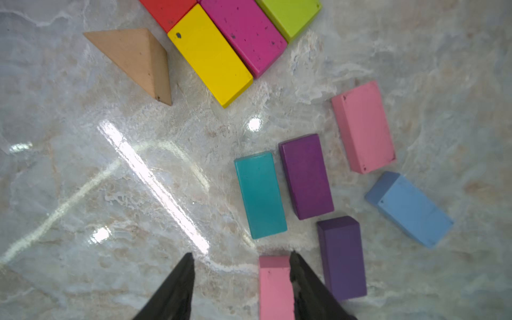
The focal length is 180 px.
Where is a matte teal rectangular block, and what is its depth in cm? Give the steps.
Pixel: (255, 167)
Opposite edges: (252, 155), (270, 235)
Apparent size = sqrt((270 - 252)**2 + (235 - 155)**2) = 82 px
True size ~ 6.3 cm
Distance from the camera = focal length * true size / apparent size = 180 * 6.3 / 82 = 13.8 cm
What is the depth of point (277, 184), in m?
0.142
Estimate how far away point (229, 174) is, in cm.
15.4
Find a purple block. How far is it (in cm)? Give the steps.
Pixel: (340, 230)
Opposite edges: (322, 261), (363, 255)
Apparent size = sqrt((363 - 322)**2 + (261 - 255)**2) = 41 px
True size ~ 3.3 cm
Distance from the camera = focal length * true size / apparent size = 180 * 3.3 / 41 = 14.5 cm
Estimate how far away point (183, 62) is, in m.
0.143
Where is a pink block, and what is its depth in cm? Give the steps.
Pixel: (358, 107)
Opposite edges: (353, 88), (375, 169)
Apparent size = sqrt((375 - 353)**2 + (169 - 88)**2) = 84 px
True size ~ 6.2 cm
Distance from the camera = focal length * true size / apparent size = 180 * 6.2 / 84 = 13.3 cm
